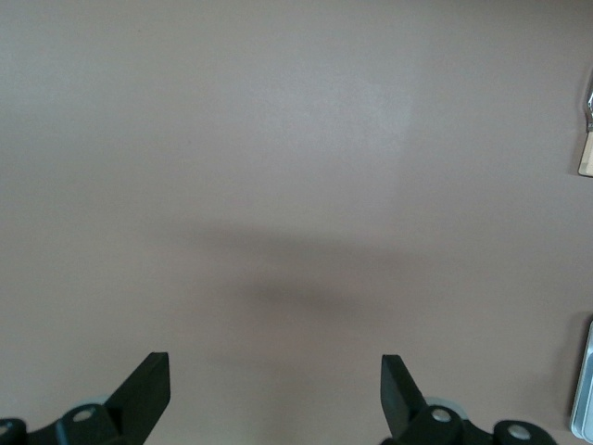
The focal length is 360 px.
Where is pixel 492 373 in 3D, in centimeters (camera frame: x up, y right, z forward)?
(-23.4, 30.8, 56.7)

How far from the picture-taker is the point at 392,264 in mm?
546

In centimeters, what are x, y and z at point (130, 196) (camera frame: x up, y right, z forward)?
(4.7, -26.0, 55.0)

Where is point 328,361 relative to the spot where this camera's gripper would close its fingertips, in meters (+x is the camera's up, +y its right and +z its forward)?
(-0.155, 0.057, 0.413)

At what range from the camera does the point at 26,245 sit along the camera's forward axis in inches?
22.55

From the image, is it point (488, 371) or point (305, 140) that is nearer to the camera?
point (305, 140)

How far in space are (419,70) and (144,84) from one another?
15.54 inches

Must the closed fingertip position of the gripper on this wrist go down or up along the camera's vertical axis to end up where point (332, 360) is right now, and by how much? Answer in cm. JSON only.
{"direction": "down", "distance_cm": 15.3}

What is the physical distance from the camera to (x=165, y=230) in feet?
1.82

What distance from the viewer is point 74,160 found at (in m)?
0.55

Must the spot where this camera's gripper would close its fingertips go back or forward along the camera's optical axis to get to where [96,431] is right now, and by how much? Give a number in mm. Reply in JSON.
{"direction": "back", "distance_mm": 67}

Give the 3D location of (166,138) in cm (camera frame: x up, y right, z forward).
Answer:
(13.1, -19.8, 53.3)

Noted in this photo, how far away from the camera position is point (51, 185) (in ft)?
1.82

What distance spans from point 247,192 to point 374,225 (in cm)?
19.6

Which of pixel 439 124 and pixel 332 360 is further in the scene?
pixel 332 360

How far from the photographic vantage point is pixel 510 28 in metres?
0.48

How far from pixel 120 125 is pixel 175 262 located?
0.22 m

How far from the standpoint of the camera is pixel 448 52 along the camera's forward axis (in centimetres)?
49.1

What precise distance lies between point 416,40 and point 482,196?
0.784ft

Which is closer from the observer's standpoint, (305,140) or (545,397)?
(305,140)

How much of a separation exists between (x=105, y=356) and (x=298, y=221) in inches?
15.77

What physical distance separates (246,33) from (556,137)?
46.1 cm

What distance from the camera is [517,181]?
1.692 feet

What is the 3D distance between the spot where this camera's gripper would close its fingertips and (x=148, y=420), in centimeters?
5.7

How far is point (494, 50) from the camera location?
1.600ft
